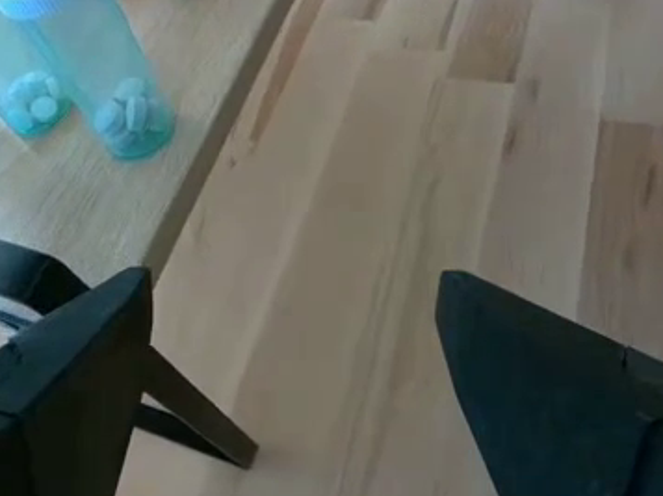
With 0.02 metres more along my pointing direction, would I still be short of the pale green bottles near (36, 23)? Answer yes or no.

yes

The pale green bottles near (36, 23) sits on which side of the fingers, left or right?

left

